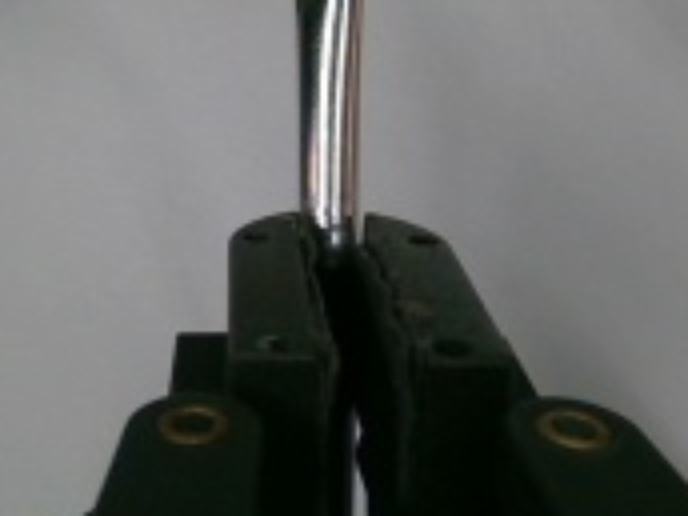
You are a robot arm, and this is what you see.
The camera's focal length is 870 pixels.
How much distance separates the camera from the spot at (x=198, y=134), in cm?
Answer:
19 centimeters
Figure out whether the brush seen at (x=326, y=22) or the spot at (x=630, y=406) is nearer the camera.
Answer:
The brush seen at (x=326, y=22)
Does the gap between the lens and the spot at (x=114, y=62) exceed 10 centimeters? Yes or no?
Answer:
Yes
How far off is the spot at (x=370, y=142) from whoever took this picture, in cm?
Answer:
19 centimeters
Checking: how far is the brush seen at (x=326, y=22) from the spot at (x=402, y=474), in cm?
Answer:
5 centimeters
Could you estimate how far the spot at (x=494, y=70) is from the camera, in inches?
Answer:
7 inches
